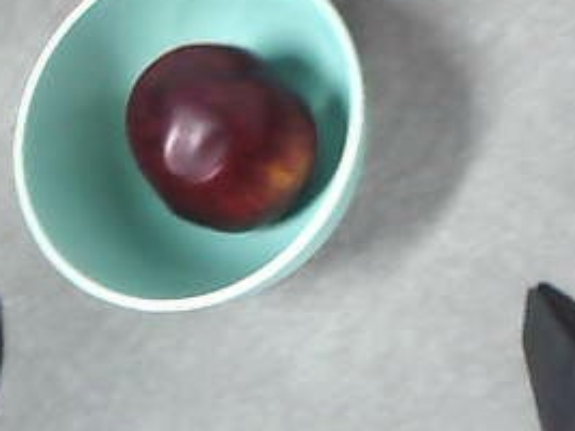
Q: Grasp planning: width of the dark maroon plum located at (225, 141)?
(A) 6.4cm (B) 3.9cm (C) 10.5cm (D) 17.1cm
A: A
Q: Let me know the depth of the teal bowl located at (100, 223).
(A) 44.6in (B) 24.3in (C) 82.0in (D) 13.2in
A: D
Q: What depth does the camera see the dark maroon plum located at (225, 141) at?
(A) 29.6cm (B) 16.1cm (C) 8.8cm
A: A
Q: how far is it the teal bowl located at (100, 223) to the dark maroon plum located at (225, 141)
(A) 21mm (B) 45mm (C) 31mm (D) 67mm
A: D
